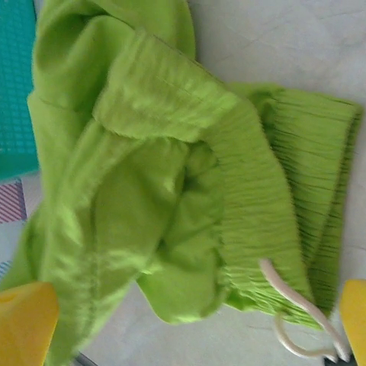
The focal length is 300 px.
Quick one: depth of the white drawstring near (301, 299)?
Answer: 16.7 centimetres
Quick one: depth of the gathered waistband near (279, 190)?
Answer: 17.7 centimetres
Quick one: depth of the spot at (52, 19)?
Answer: 18.2 centimetres
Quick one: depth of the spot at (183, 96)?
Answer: 15.3 centimetres
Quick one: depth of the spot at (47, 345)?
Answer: 9.1 centimetres
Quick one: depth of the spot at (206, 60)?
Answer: 25.2 centimetres
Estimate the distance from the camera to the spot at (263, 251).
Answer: 17.8 centimetres
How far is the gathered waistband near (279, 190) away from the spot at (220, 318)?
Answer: 15.9 centimetres
